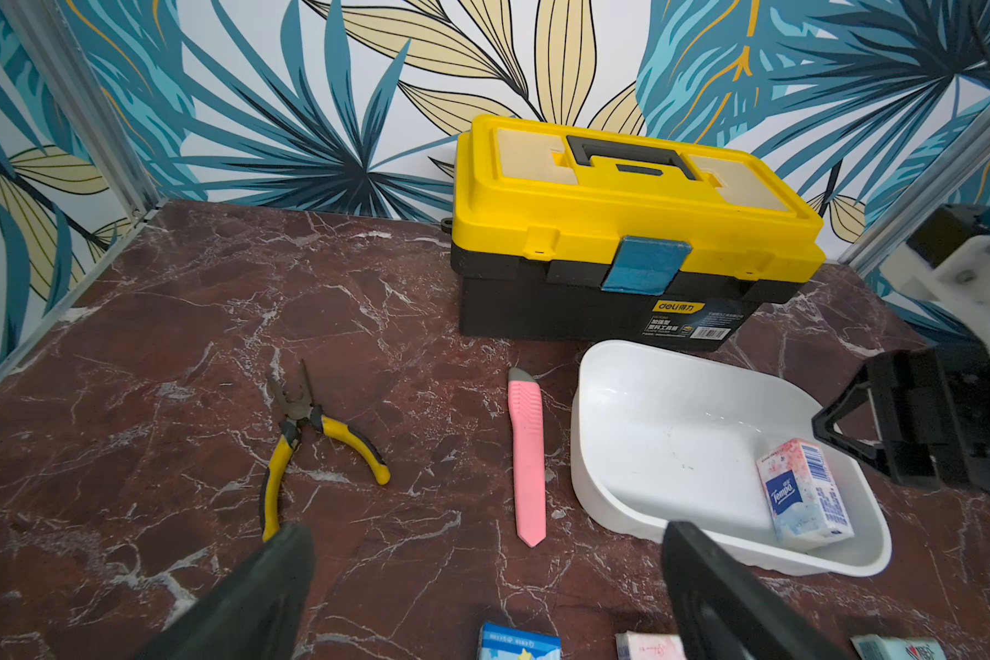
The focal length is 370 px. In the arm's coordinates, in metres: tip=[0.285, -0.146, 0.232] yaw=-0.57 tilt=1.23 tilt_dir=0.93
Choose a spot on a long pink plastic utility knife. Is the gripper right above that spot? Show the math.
Long pink plastic utility knife: at (525, 392)
Spot straight below the gripper: (425, 639)
Error right in the picture: about 0.080 m
Error up in the picture: about 0.184 m
Picture right, in the arm's axes = (cos(yaw), sin(yaw)) = (cos(-0.57), sin(-0.57)) = (0.842, -0.540)
Picture up, in the arm's axes = (-sin(yaw), cos(yaw)) = (0.540, 0.842)
Move = error right * picture right + error up * picture up = 0.080 * (0.842, -0.540) + 0.184 * (0.540, 0.842) = (0.167, 0.112) m
Goal = tip + move = (0.285, -0.146) + (0.167, 0.112) = (0.452, -0.034) m
Distance to move = sqrt(0.167^2 + 0.112^2) = 0.201 m
Lined up (within 0.02 m)? 0.201 >= 0.02, so no
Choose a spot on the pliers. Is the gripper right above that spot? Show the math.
Pliers: at (301, 411)
Spot straight below the gripper: (425, 639)
Error right in the picture: about -0.128 m
Error up in the picture: about 0.150 m
Picture right, in the arm's axes = (cos(yaw), sin(yaw)) = (cos(-0.57), sin(-0.57)) = (0.842, -0.540)
Picture up, in the arm's axes = (-sin(yaw), cos(yaw)) = (0.540, 0.842)
Move = error right * picture right + error up * picture up = -0.128 * (0.842, -0.540) + 0.150 * (0.540, 0.842) = (-0.027, 0.195) m
Goal = tip + move = (0.285, -0.146) + (-0.027, 0.195) = (0.258, 0.049) m
Distance to move = sqrt((-0.027)^2 + 0.195^2) = 0.197 m
Lined up (within 0.02 m)? 0.197 >= 0.02, so no
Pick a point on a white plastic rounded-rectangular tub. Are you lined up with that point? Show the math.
White plastic rounded-rectangular tub: at (675, 420)
Spot straight below the gripper: (425, 639)
Error right in the picture: about 0.246 m
Error up in the picture: about 0.174 m
Picture right, in the arm's axes = (cos(yaw), sin(yaw)) = (cos(-0.57), sin(-0.57)) = (0.842, -0.540)
Picture up, in the arm's axes = (-sin(yaw), cos(yaw)) = (0.540, 0.842)
Move = error right * picture right + error up * picture up = 0.246 * (0.842, -0.540) + 0.174 * (0.540, 0.842) = (0.301, 0.014) m
Goal = tip + move = (0.285, -0.146) + (0.301, 0.014) = (0.586, -0.132) m
Distance to move = sqrt(0.301^2 + 0.014^2) = 0.301 m
Lined up (within 0.02 m)? 0.301 >= 0.02, so no
